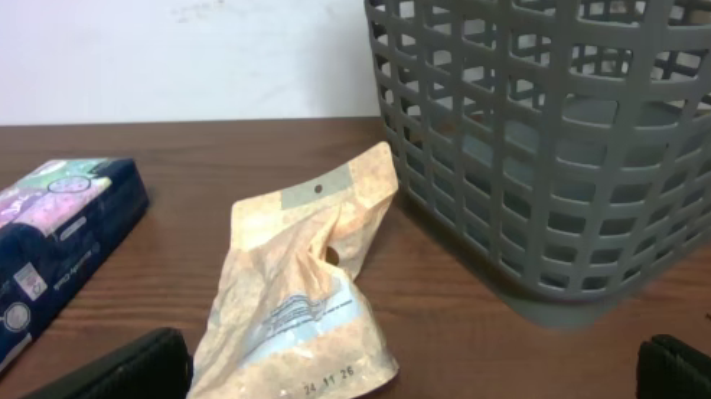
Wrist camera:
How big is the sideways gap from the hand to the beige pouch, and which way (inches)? 2.4 inches to the left or so.
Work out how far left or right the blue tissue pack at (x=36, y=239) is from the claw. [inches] Maybe 9.8 inches to the left.
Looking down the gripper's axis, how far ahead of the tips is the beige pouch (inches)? Roughly 4.3 inches ahead of the tips.
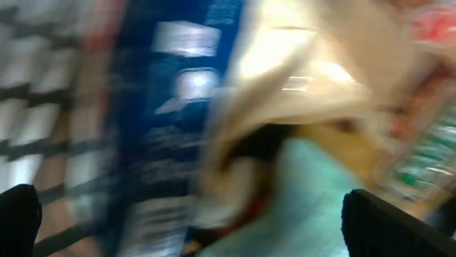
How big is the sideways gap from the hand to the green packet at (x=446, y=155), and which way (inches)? 5.1 inches to the right or so.
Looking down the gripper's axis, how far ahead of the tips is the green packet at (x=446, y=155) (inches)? Roughly 2.3 inches ahead of the tips.
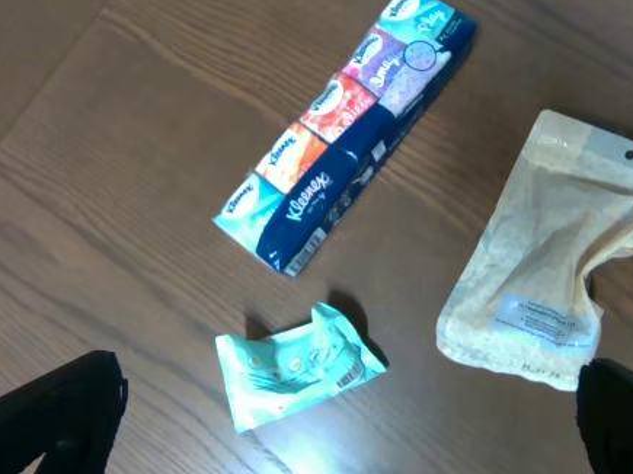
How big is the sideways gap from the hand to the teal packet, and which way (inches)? 1.9 inches to the left or so.
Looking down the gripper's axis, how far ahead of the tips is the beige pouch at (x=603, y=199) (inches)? Roughly 10.4 inches ahead of the tips.
